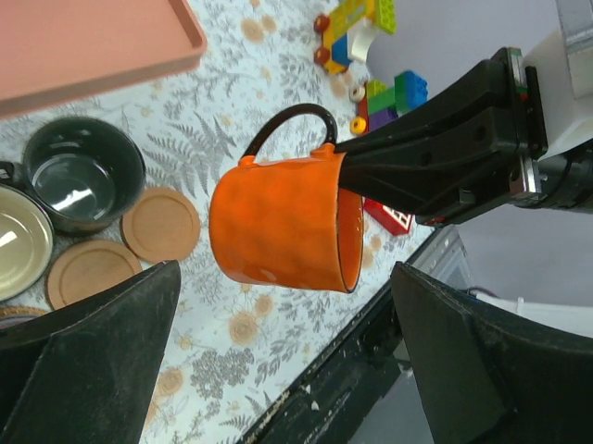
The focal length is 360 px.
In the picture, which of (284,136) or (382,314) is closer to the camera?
(284,136)

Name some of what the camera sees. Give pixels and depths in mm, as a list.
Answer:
- orange cup (283, 223): 205 mm

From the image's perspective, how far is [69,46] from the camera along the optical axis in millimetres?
372

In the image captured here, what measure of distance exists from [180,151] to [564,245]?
72.2cm

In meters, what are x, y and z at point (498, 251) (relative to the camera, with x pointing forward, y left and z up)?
(0.785, -0.455, -0.056)

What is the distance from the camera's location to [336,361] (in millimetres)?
555

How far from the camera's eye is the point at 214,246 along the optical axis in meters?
0.229

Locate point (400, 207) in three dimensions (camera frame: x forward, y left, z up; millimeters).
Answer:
(254, -78, 12)

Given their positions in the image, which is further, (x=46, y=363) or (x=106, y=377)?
(x=106, y=377)

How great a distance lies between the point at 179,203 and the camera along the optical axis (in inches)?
16.95

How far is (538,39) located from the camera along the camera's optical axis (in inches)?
22.18

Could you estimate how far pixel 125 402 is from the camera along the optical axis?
0.101m

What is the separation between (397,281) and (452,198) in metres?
0.101

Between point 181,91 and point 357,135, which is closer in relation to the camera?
point 181,91

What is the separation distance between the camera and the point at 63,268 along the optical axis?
0.349 m

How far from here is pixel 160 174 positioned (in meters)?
0.428

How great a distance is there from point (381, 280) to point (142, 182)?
0.458m

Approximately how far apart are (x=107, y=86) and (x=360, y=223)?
1.052ft
